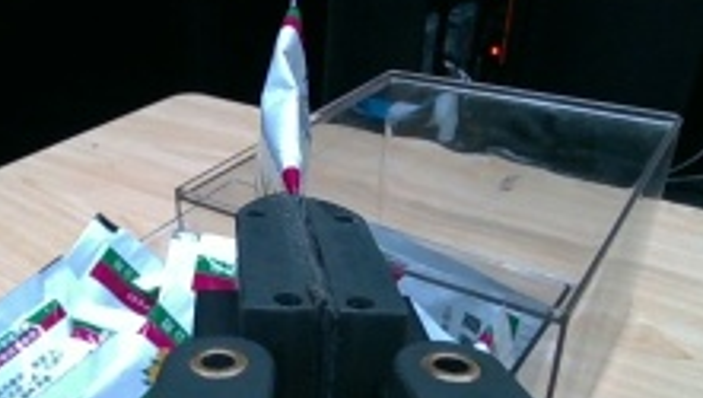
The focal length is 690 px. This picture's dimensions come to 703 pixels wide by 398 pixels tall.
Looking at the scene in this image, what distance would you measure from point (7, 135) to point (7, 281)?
2.662ft

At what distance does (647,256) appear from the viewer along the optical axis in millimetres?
455

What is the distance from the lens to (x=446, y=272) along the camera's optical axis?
237mm

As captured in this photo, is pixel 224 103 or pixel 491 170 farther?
pixel 224 103

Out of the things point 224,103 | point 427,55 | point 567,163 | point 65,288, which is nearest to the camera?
point 65,288

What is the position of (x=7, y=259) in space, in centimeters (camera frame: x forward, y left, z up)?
(42.1, 22.3, -3.9)

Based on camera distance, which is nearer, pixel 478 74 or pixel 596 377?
pixel 596 377

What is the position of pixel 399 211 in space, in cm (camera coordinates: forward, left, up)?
(44.3, -2.8, -0.8)

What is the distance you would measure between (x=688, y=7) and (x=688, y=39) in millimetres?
61

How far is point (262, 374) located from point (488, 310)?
0.188 m

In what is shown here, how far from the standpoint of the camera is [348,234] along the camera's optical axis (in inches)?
4.22

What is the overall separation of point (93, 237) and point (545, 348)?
0.154m

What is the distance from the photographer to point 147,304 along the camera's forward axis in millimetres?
242

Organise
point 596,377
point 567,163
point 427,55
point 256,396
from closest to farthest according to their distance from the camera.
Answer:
1. point 256,396
2. point 596,377
3. point 567,163
4. point 427,55

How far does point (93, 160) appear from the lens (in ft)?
1.835

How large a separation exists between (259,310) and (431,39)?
178.6cm

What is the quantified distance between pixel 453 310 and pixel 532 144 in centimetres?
15.7

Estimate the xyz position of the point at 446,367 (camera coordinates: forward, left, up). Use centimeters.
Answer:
(7.7, -1.0, -1.8)

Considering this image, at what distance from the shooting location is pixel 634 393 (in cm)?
34.4

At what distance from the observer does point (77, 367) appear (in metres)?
0.199

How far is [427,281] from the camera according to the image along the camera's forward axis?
0.231 metres

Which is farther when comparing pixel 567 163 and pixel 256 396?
pixel 567 163

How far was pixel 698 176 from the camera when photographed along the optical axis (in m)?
1.898
